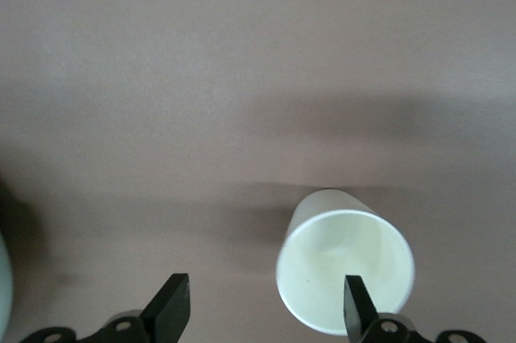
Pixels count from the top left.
Question: From fingertips to the cup @ <336, 237>, what's the distance? Give it in inches. Digits only.
Answer: 4.7

